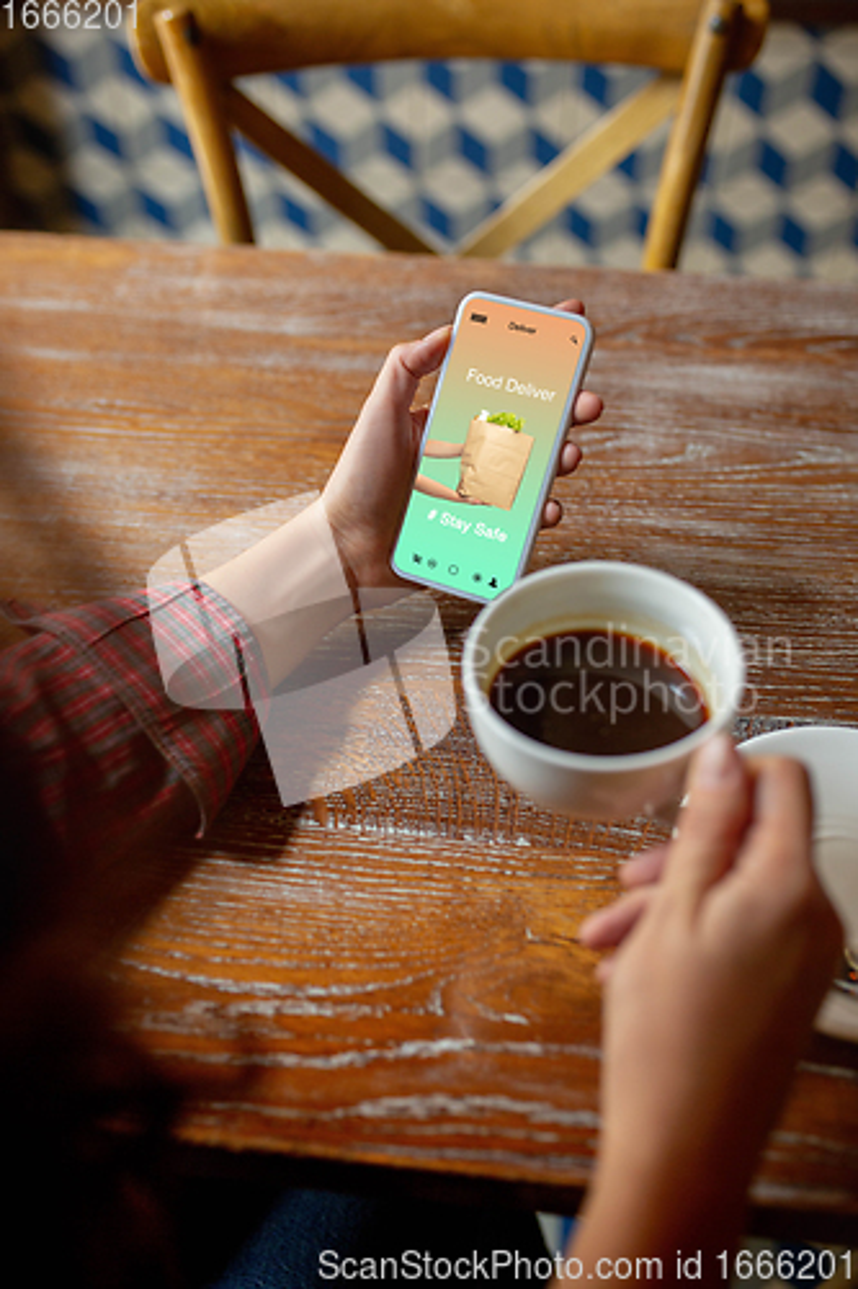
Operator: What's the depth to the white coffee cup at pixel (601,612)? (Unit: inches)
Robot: roughly 16.9 inches
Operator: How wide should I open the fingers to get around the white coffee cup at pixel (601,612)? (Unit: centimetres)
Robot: roughly 9.5 centimetres
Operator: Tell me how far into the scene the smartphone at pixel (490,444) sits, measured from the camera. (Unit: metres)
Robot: roughly 0.519 metres
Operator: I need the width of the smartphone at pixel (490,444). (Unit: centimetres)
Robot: roughly 6.1 centimetres
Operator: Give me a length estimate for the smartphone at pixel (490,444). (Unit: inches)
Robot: roughly 5.3 inches
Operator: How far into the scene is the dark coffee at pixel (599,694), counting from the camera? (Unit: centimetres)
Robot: roughly 43.0 centimetres
